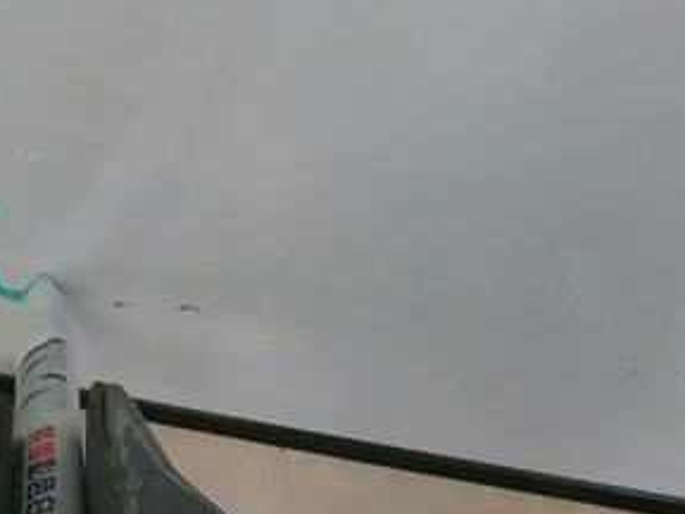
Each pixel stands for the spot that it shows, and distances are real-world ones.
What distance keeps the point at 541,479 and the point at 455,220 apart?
2.58 inches

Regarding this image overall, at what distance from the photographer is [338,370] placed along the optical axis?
0.210m

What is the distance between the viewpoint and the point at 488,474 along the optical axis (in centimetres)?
22.3

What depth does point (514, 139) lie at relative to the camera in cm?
17.8

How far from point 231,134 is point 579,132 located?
0.056m

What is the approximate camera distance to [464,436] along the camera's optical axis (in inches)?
8.57

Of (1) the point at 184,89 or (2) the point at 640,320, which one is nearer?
(1) the point at 184,89

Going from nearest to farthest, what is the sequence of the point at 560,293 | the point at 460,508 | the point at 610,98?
the point at 610,98
the point at 560,293
the point at 460,508

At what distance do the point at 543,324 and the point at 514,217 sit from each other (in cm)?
2.4

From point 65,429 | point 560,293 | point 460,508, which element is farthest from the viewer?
point 460,508

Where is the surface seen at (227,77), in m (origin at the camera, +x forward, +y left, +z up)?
(0.173, 0.020, 0.030)

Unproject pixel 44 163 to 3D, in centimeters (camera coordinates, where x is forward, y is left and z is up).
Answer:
(18.6, 5.5, 1.8)

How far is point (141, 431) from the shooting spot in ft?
0.388

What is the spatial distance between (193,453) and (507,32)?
124 millimetres

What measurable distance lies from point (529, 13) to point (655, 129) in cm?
2.8

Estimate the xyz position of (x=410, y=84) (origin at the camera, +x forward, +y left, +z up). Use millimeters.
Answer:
(173, -10, 28)

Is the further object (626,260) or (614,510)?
(614,510)

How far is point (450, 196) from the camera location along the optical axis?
18.5 centimetres

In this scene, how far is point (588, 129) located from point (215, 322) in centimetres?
7.7

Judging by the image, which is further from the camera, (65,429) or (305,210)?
(305,210)

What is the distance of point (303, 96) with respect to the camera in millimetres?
175

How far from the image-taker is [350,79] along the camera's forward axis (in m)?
0.173

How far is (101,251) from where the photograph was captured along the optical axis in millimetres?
197
